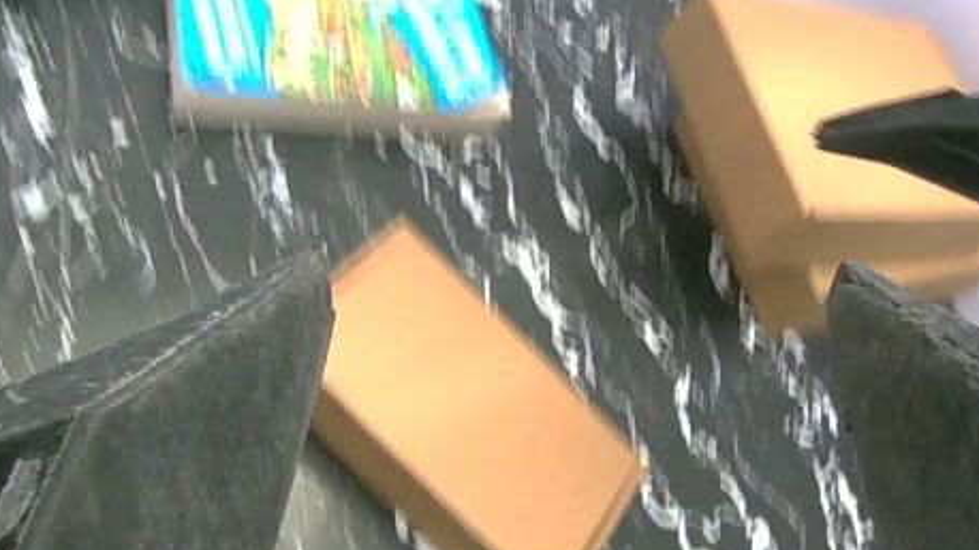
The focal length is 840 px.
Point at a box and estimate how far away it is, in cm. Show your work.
Location: (441, 407)
Edges: (389, 503), (537, 351)
Size in pixels = √((537 − 389)² + (503 − 351)²) = 212 px
Physical size ≈ 10.1 cm
Depth = focal length × physical size ÷ size in pixels = 840 × 10.1 ÷ 212 = 40.0 cm
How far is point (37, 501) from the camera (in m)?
0.070
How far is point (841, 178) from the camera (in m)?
0.530
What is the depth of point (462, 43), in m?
0.562
